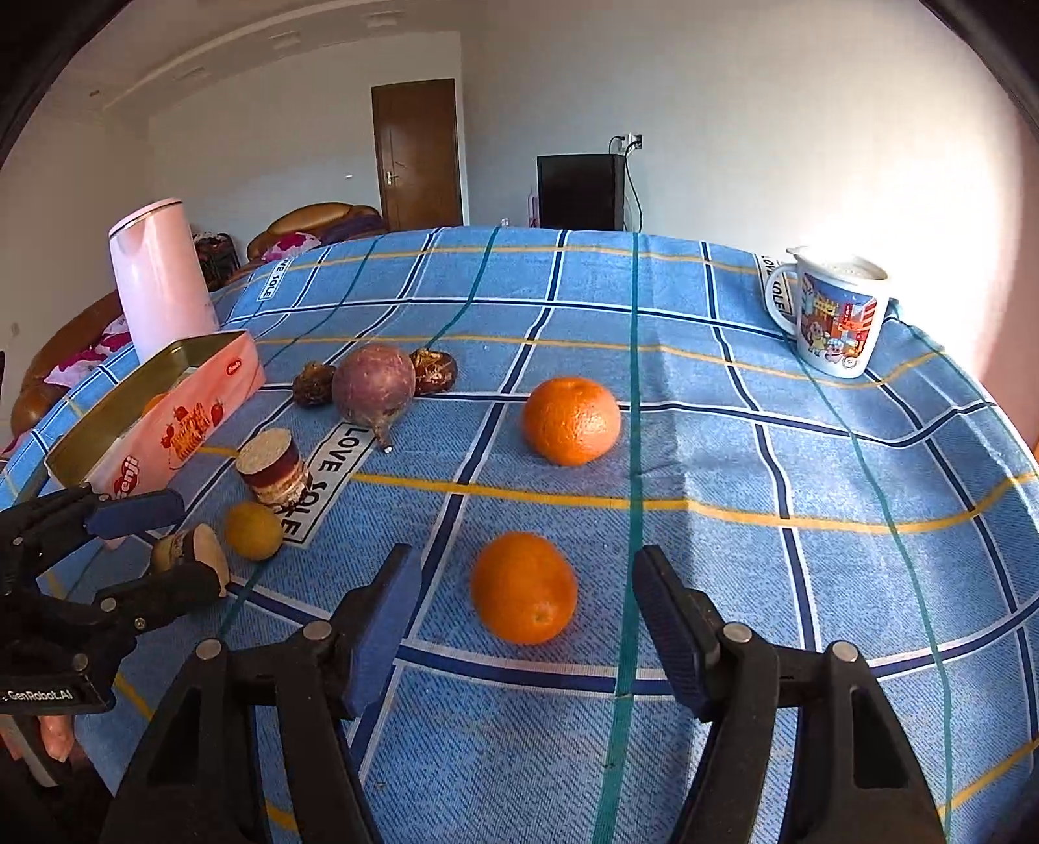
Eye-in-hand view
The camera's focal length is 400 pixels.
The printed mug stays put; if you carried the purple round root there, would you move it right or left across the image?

right

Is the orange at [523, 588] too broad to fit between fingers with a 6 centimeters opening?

no

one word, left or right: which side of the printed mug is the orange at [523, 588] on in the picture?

left

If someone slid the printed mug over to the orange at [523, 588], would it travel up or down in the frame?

down

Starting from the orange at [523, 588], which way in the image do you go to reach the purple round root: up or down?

up

